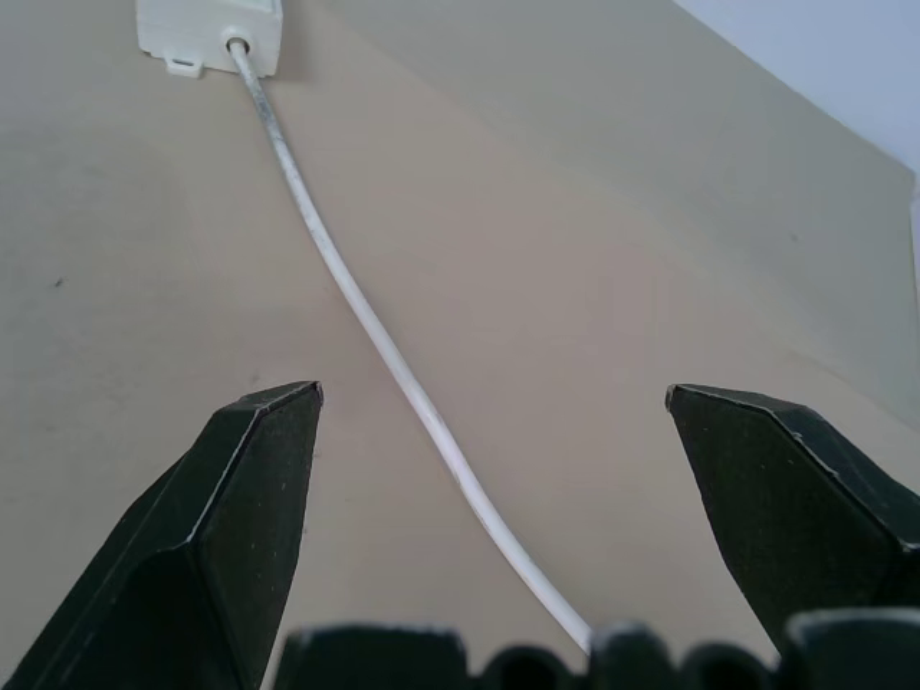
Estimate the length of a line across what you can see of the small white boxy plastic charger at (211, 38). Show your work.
Physical size ≈ 5.8 cm
Opposite edges: (138, 38), (281, 38)
Size in the image = 281 − 138 = 143 px
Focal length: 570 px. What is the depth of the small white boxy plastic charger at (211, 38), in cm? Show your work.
Depth = focal length × physical size ÷ size in the image = 570 × 5.8 ÷ 143 = 23.1 cm
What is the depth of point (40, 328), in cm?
16.8
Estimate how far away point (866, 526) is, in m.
0.060
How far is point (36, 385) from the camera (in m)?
0.160
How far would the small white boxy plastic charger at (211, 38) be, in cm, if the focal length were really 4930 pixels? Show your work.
Depth = focal length × physical size ÷ size in the image = 4930 × 5.8 ÷ 143 = 200.0 cm
